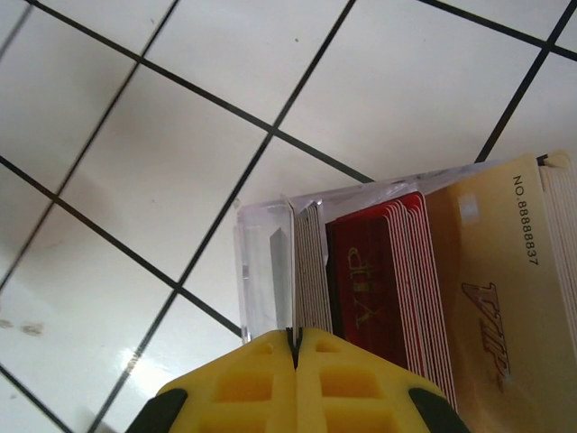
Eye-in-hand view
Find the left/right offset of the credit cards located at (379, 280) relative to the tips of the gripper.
2.7 centimetres to the right.
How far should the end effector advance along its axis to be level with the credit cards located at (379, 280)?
About 2.7 centimetres.
